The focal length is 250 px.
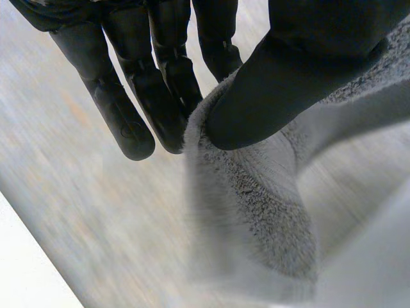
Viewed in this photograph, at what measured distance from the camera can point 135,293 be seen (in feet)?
1.692

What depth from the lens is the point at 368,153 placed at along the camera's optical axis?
1.917 feet

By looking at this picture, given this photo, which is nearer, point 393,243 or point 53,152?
point 393,243

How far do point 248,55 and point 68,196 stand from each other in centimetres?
51.1

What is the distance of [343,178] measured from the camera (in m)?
0.574

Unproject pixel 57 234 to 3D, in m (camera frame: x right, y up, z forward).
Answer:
(-0.310, -0.164, 0.521)

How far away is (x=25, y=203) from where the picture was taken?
1.724 ft

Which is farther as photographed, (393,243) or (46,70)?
(46,70)

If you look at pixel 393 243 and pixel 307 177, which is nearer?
pixel 393 243

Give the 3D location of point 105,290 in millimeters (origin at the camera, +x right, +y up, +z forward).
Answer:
(-206, -276, 513)

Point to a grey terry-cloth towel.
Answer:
(256, 212)

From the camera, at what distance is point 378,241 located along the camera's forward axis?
0.462 m

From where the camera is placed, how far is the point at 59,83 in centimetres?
55.5

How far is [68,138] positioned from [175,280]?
14.88 inches

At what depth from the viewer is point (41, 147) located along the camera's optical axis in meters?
0.539

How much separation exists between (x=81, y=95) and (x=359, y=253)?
25.82 inches

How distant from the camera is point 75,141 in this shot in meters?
0.543

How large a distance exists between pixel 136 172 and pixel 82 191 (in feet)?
0.388
